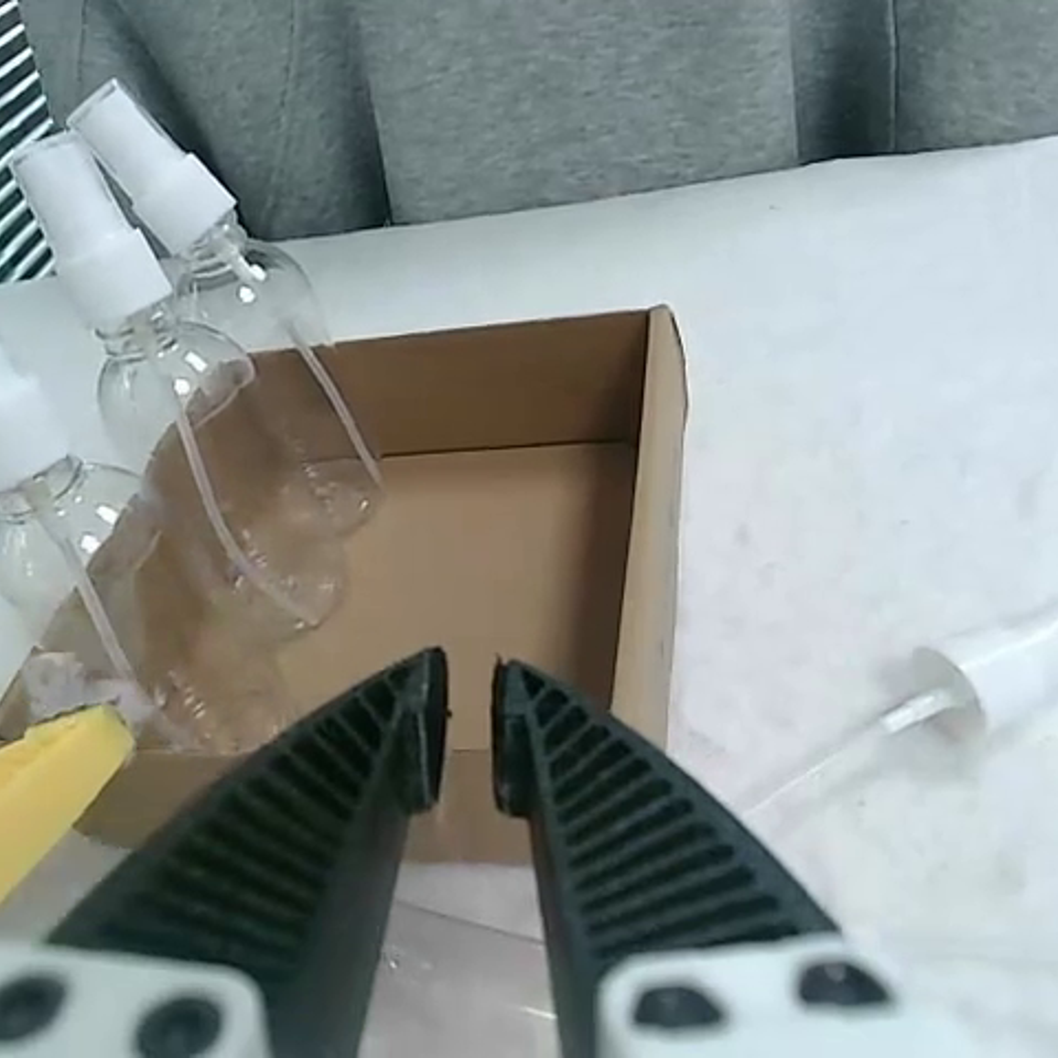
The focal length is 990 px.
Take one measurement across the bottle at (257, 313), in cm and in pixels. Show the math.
Real span ≈ 15.4 cm
Edges: (97, 90), (380, 484)
Span in pixels = √((380 - 97)² + (484 - 90)²) = 485 px
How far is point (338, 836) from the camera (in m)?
0.099
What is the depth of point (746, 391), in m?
0.365
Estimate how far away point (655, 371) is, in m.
0.289
